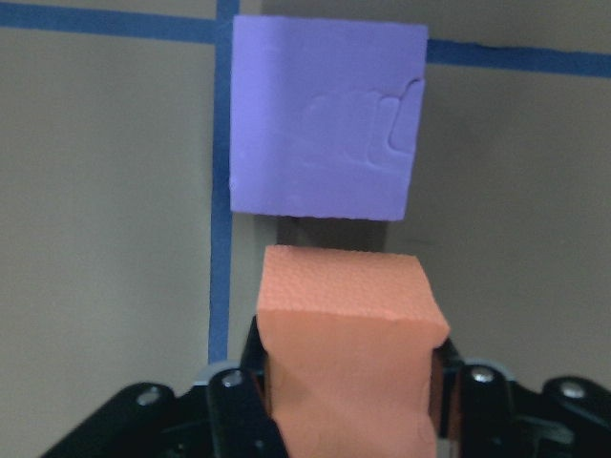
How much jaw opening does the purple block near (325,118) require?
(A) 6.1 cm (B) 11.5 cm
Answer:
A
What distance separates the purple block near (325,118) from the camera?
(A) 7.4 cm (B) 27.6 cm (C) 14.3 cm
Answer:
C
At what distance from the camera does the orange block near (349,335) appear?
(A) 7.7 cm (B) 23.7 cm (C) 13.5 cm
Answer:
C
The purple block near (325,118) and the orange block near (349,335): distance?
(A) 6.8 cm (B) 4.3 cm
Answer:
A
